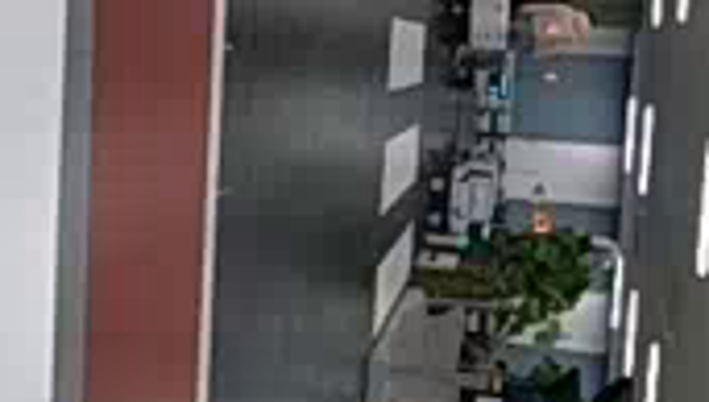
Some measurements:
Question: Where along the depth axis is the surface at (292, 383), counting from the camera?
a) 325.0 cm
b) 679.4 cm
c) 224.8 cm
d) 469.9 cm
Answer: d)

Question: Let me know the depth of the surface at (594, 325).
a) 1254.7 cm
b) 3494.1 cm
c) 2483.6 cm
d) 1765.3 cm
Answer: a)

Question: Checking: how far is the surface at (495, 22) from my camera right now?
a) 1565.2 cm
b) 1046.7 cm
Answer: b)

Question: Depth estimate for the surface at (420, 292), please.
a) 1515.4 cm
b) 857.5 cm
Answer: b)

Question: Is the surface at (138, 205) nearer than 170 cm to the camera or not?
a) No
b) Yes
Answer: a)

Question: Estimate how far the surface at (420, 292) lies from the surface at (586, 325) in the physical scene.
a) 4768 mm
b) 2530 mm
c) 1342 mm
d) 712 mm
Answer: a)

